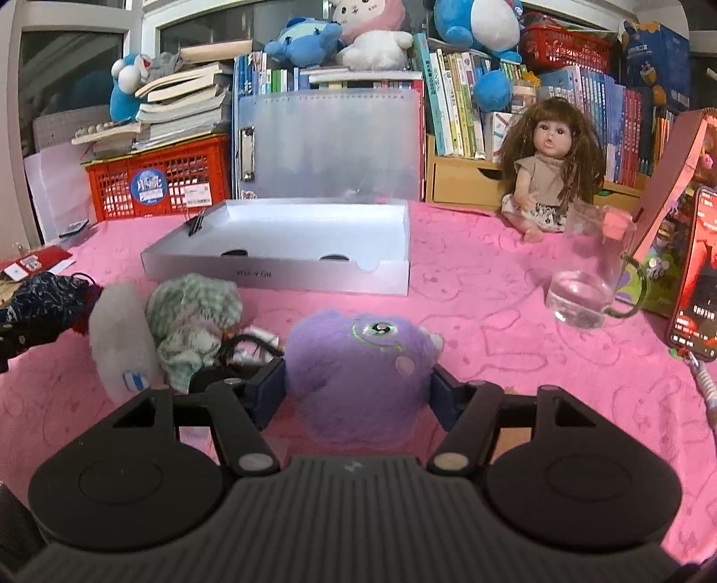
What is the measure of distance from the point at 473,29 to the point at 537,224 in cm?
39.3

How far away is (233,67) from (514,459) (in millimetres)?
683

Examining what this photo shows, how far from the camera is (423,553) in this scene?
3.5 cm

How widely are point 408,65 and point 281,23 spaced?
1.339 ft

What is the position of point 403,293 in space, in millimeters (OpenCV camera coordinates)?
(45, 6, 305)

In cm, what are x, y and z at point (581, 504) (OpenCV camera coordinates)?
(3.8, 3.7, 3.8)

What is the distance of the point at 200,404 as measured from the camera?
78mm

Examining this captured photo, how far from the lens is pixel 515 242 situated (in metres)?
0.422

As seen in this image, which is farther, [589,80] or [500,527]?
[589,80]

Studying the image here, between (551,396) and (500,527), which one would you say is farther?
(551,396)

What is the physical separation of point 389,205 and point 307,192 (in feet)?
0.543

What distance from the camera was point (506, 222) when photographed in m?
0.497

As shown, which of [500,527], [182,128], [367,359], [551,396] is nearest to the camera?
[500,527]

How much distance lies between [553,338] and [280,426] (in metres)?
0.225

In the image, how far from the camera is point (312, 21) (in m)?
0.528

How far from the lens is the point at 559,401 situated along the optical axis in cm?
7.5

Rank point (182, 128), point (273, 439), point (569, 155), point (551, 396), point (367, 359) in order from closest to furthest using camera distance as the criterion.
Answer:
point (551, 396)
point (367, 359)
point (273, 439)
point (569, 155)
point (182, 128)

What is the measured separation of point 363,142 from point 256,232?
24.2 cm

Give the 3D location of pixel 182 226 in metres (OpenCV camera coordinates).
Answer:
(-0.237, -0.082, 0.412)

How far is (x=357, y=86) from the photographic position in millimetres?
531

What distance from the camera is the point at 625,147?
0.495m

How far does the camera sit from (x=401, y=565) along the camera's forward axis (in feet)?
0.108

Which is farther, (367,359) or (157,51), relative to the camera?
(157,51)
